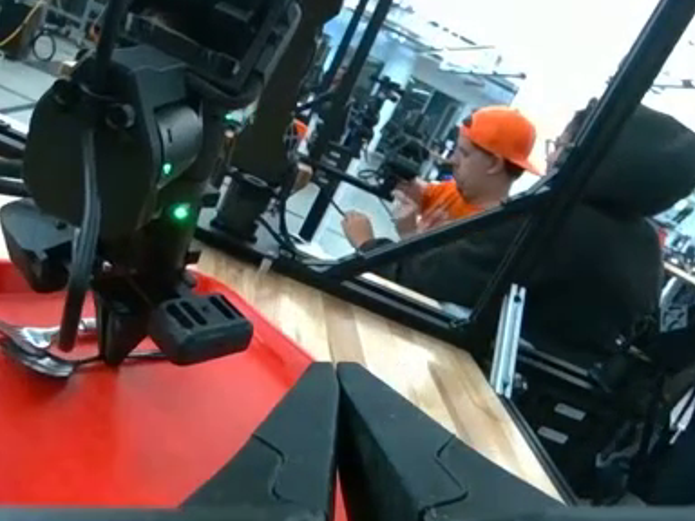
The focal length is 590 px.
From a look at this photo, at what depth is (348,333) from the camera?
699 mm

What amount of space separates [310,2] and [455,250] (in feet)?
1.551

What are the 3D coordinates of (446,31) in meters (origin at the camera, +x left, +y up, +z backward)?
(-0.701, 1.658, -4.423)

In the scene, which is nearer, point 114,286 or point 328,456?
point 328,456

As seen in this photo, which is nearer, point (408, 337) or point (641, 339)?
point (408, 337)

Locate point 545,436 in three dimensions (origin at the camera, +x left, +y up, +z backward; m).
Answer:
(-0.296, -0.267, -0.903)

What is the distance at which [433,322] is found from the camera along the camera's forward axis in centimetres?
83.1

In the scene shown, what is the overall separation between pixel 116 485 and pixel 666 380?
2.716 feet

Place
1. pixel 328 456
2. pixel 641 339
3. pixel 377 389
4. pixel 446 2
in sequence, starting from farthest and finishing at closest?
pixel 446 2 → pixel 641 339 → pixel 377 389 → pixel 328 456

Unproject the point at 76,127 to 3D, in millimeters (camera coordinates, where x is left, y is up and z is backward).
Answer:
(117, 57, -244)

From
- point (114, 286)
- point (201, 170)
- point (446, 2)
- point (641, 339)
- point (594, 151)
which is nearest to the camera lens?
point (201, 170)

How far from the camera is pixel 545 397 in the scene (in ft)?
2.899

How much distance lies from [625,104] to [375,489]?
2.547ft

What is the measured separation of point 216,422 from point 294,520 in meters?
0.399

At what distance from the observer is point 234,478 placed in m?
0.061

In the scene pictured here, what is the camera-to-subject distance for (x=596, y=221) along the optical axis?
3.010ft

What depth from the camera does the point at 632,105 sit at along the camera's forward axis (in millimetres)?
747

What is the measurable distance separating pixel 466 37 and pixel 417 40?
347 mm

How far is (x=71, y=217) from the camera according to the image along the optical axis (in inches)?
10.21

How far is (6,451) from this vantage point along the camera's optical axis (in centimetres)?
29.6

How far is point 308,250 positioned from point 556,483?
17.04 inches

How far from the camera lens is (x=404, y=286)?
91.9 cm

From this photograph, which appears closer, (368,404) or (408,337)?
(368,404)
